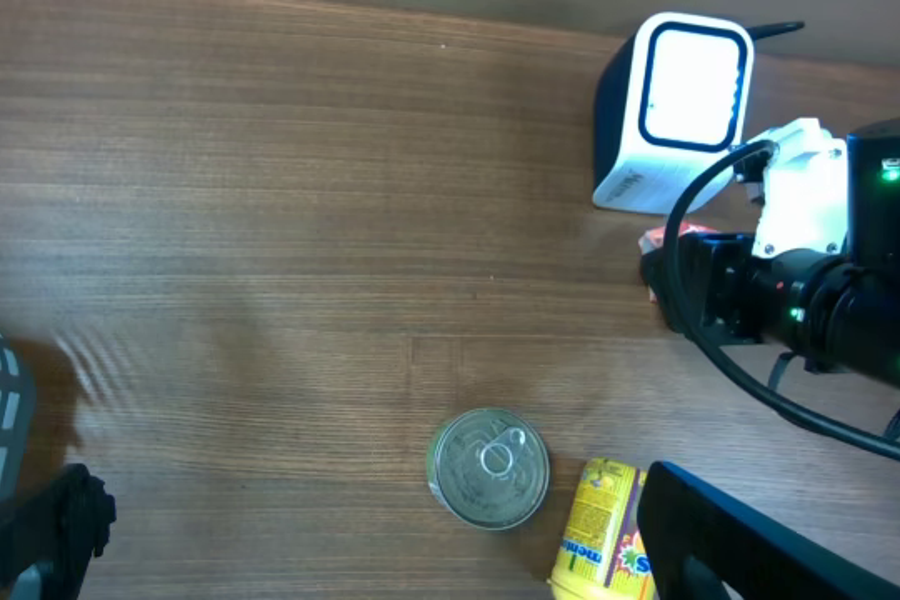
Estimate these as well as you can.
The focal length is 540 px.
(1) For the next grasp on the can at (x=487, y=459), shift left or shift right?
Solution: Right.
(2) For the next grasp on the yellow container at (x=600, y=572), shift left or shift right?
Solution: Right.
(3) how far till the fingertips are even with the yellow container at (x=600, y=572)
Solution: Approximately 14.4 cm.
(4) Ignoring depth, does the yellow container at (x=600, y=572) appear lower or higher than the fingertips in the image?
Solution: Lower.
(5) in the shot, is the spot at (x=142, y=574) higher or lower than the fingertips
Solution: Lower.
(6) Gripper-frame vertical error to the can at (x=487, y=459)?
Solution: 17.1 cm down.
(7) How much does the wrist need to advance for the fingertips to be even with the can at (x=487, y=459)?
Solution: Approximately 19.6 cm.
